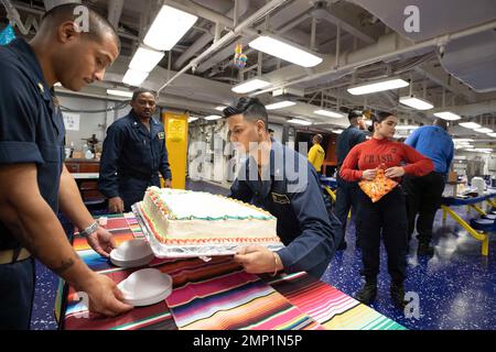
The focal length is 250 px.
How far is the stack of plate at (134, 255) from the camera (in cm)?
100.8
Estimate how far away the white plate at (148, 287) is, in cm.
76.3
